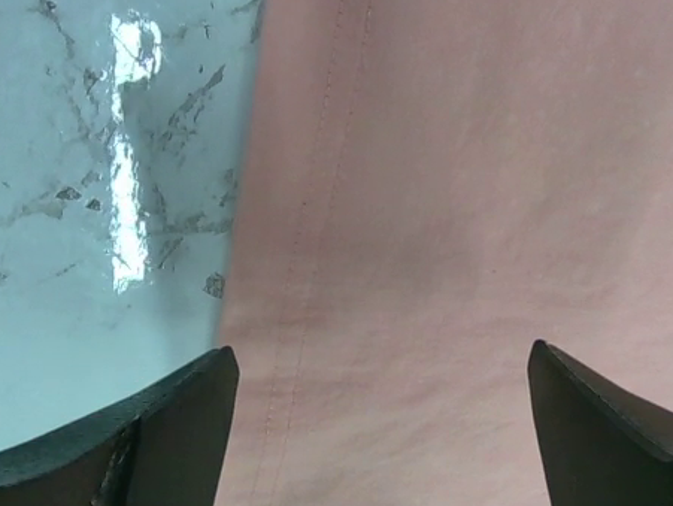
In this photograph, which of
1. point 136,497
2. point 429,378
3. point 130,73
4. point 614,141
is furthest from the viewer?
point 429,378

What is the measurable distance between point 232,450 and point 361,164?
0.323 feet

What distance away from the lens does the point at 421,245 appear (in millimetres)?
167

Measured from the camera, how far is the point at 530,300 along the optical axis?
0.18 m

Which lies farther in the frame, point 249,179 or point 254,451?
point 254,451

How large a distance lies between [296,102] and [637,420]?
0.10 metres

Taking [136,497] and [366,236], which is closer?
[136,497]

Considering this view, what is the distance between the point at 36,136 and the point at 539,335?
151 millimetres

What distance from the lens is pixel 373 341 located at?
6.94 inches

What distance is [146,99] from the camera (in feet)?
0.47

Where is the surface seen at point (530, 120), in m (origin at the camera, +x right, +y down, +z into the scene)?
(0.053, -0.036, 0.157)

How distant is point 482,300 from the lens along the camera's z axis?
17.6cm

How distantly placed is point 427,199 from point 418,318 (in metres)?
0.04

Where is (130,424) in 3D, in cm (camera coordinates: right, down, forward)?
(-3.2, 2.7, 9.4)

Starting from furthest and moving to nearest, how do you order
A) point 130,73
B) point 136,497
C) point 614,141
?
point 614,141
point 130,73
point 136,497

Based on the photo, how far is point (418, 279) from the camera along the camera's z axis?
0.17 m

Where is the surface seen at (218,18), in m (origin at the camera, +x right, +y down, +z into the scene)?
(-0.027, -0.054, 0.140)

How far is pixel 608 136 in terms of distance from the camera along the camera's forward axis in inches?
6.34

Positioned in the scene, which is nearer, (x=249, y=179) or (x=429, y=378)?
(x=249, y=179)

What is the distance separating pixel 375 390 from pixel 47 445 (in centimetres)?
11.1

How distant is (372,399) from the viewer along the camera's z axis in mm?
184

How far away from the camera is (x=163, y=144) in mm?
148

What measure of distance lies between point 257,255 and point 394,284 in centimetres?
4.0
